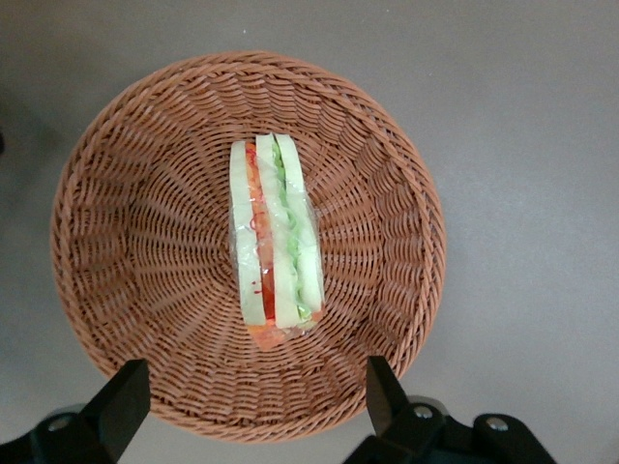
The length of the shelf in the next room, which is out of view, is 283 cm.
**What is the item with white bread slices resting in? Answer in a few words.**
A round woven basket

**Tell me the distance between pixel [419, 366] and the round reddish-brown basket at pixel [145, 242]. I need it in cm. Answer in JSON.**
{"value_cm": 26}

**Which is the closer of the two, pixel [434, 182] or the sandwich at pixel [276, 237]? Answer in JSON.**
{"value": "sandwich at pixel [276, 237]"}

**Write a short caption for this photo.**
Wrapped sandwich in a wicker basket

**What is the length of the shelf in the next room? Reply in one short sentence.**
The shelf in the next room is 283 cm long.

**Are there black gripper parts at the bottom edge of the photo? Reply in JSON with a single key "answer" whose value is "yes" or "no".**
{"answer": "yes"}

**What's the z-distance of the round reddish-brown basket at pixel [145, 242] from the camera? I need it in cm. Answer in JSON.**
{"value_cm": 32}

